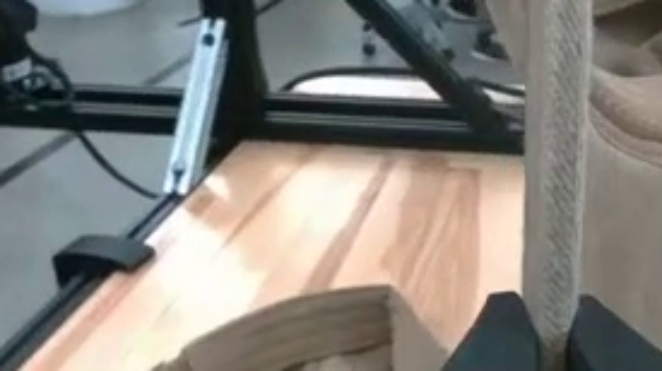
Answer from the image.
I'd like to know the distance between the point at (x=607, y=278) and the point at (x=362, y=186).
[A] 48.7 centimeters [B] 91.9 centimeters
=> A
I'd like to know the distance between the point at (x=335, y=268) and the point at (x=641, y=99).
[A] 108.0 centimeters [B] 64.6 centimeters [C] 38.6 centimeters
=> C
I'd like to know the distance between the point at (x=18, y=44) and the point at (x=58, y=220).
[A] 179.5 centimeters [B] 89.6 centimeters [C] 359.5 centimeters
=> A
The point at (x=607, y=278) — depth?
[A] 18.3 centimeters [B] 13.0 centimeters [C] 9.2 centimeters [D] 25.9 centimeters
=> B
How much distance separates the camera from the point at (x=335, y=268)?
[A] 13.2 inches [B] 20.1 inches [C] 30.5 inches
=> B
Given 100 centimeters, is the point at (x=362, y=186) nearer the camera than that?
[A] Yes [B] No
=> A
